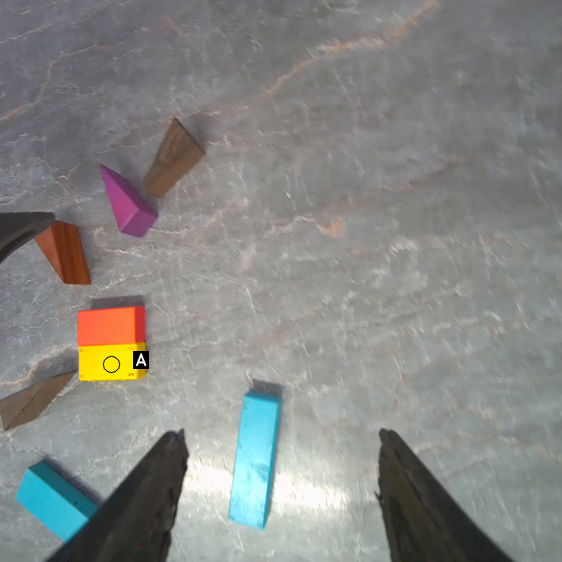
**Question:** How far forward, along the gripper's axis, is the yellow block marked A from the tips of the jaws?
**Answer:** Around 152 millimeters.

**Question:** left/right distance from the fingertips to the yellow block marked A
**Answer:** Left: 145 millimeters.

